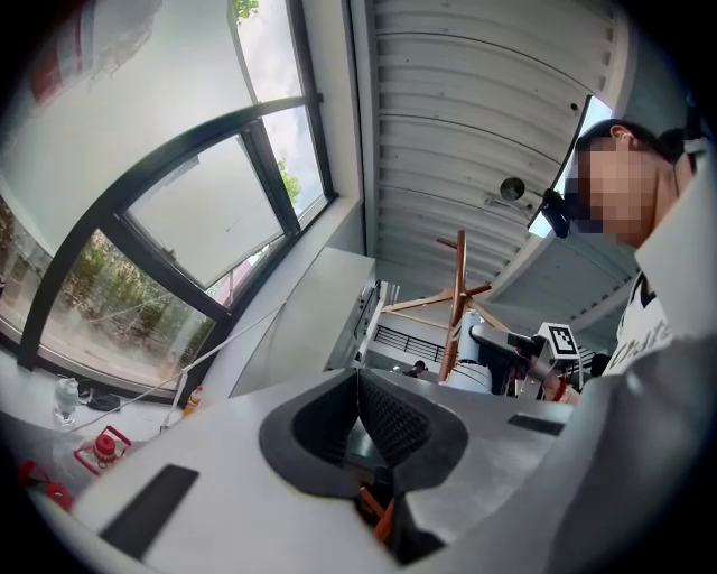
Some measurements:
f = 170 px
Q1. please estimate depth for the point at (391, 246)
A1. 252 centimeters

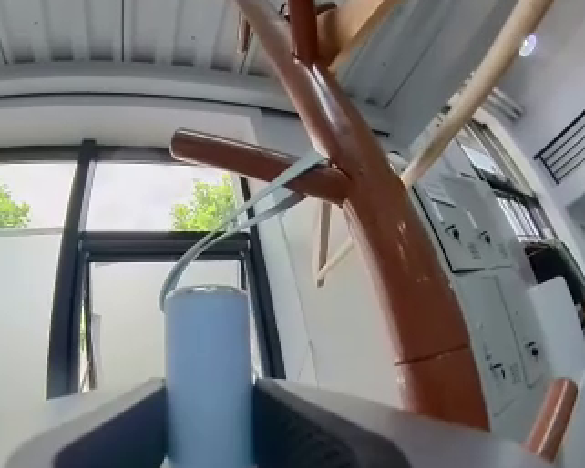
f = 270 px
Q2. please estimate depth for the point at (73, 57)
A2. 113 centimeters

